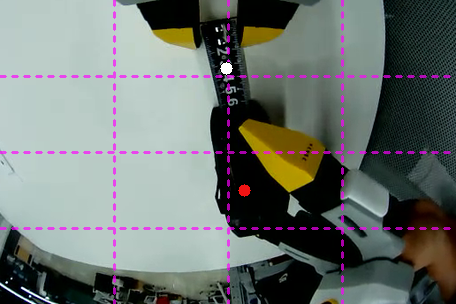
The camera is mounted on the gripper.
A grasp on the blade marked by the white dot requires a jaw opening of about two centimetres.
